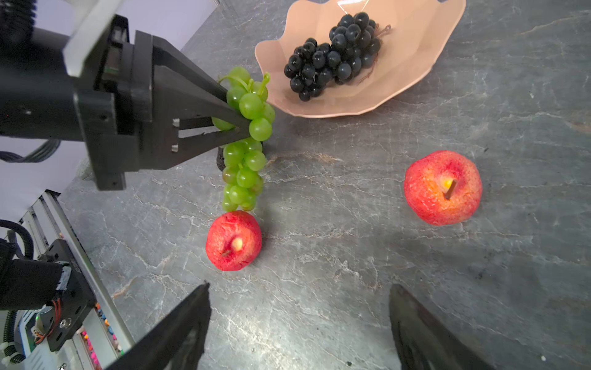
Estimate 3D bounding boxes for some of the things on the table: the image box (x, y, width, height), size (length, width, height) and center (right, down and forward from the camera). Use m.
1. red apple: [206, 211, 56, 60], [0.057, 0.041, 0.055], [-0.059, 0.060, 0.230] m

